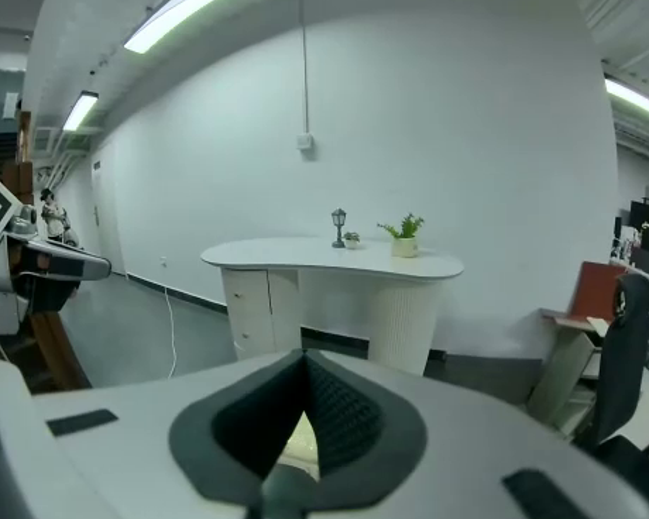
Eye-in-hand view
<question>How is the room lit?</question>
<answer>By bright ceiling strip lights</answer>
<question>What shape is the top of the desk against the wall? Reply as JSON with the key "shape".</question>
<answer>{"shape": "elongated with rounded ends"}</answer>
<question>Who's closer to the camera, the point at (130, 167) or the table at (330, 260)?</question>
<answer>table at (330, 260)</answer>
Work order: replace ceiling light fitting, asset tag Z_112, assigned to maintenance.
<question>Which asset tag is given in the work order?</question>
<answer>Z_112</answer>
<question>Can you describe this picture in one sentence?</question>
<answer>A wide-angle view of an office-like room shows a white desk against a plain wall with a small lantern and potted plants on it, and a dark gripper in the foreground.</answer>
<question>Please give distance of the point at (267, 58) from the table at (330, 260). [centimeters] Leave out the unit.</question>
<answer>127.6</answer>
